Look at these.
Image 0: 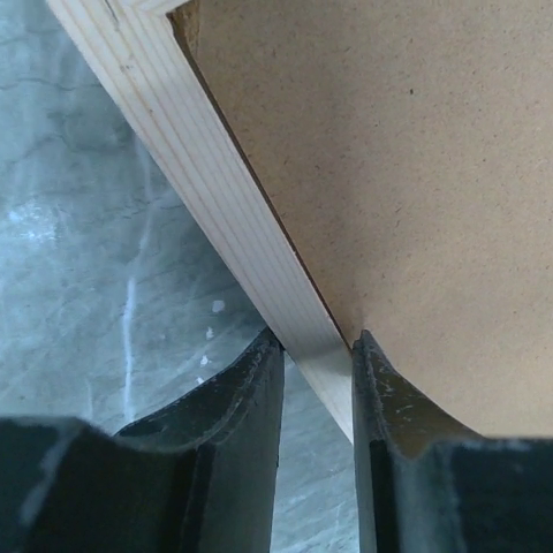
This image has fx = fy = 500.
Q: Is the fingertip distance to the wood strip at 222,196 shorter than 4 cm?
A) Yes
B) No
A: B
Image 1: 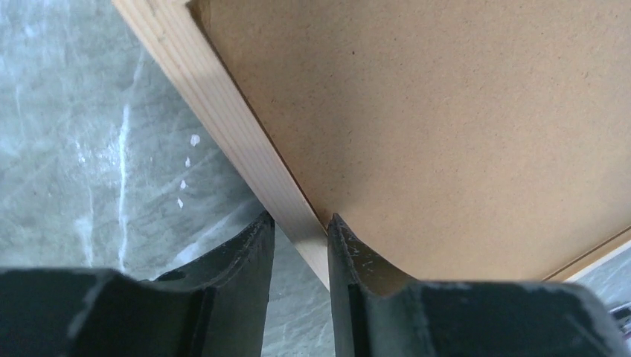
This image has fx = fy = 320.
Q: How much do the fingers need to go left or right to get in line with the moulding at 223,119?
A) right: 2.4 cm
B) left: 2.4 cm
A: B
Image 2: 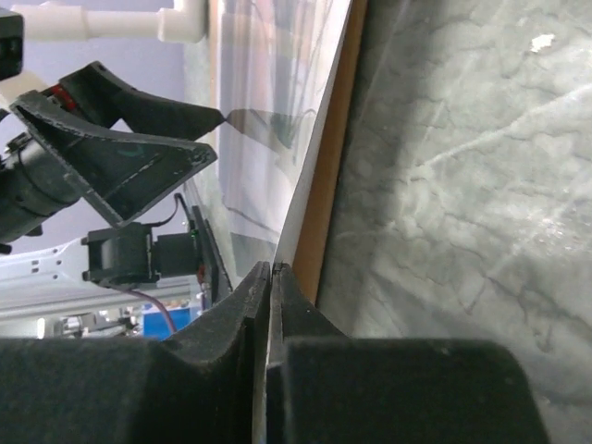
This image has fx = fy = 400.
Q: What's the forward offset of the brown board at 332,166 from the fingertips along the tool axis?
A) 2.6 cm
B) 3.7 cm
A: B
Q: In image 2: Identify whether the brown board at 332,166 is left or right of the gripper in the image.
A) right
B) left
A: A
